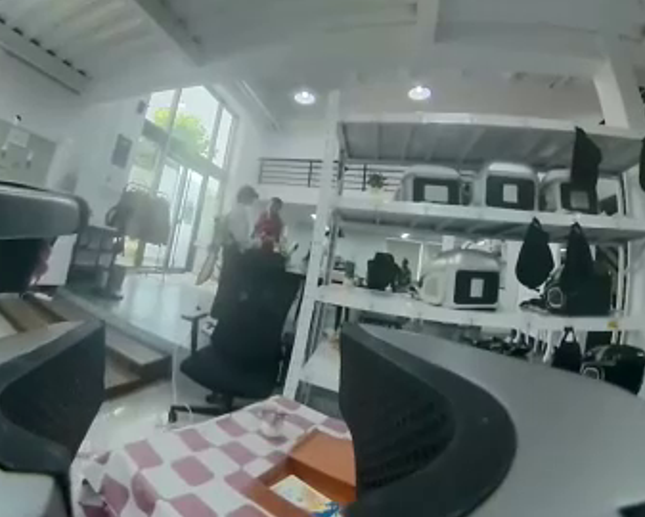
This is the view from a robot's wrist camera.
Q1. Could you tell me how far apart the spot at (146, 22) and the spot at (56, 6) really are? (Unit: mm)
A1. 955 millimeters

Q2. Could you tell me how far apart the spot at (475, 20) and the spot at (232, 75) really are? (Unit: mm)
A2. 1988 millimeters

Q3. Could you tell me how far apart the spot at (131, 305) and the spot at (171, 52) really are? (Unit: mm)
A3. 2795 millimeters

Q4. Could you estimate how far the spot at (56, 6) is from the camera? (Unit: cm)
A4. 109.8 centimeters

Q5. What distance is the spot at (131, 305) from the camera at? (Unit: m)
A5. 2.867 meters

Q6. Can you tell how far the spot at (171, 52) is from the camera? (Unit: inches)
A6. 78.5 inches

